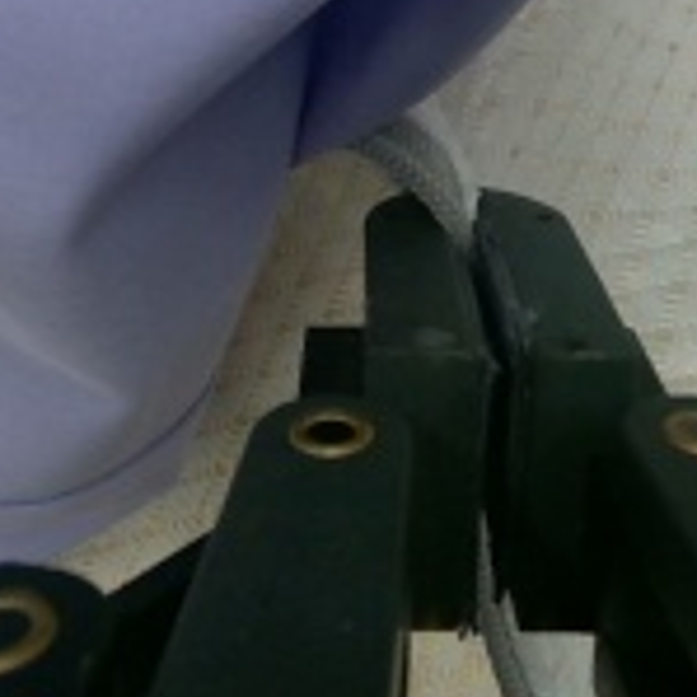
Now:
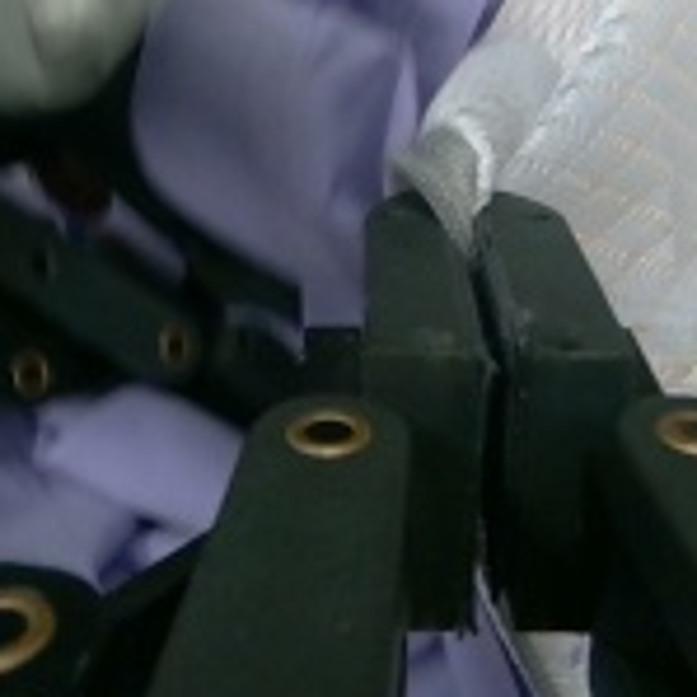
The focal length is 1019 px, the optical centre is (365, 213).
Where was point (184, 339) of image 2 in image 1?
moved
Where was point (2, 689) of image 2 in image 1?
on the gripper
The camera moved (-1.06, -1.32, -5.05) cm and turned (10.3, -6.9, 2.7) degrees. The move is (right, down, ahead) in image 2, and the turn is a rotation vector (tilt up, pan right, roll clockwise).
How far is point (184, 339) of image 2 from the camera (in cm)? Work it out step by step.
Match in image 1: it moved, so can't triangulate
Depth by eye ≈ 14.4 cm
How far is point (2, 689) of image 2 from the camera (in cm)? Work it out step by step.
Match in image 1: it moves with the camera, so can't triangulate
Depth by eye ≈ 6.4 cm
